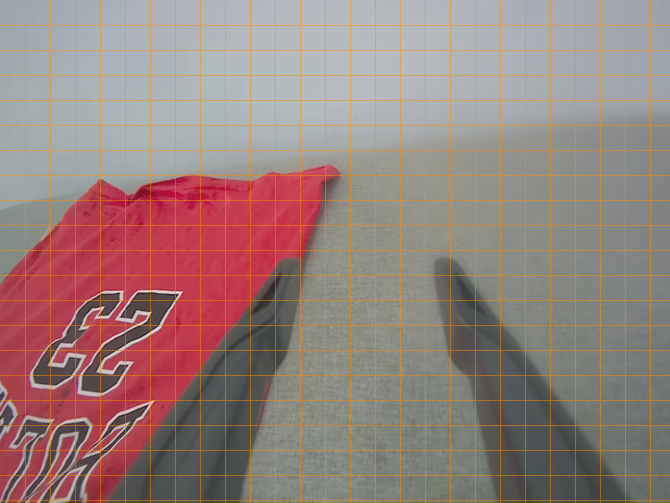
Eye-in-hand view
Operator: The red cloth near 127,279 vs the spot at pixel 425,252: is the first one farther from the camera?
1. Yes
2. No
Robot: 1.
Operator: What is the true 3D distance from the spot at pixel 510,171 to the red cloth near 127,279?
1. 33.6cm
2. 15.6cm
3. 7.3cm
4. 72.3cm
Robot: 1.
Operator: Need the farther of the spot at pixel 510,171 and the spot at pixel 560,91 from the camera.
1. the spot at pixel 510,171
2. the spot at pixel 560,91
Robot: 2.
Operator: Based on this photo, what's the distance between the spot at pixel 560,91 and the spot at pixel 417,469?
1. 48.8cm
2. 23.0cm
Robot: 1.
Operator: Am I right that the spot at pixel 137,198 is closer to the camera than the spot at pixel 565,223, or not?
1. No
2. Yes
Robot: 1.
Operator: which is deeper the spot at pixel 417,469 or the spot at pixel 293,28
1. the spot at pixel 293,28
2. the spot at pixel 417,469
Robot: 1.
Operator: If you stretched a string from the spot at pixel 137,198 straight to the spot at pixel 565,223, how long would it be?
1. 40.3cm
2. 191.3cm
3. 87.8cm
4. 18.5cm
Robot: 1.
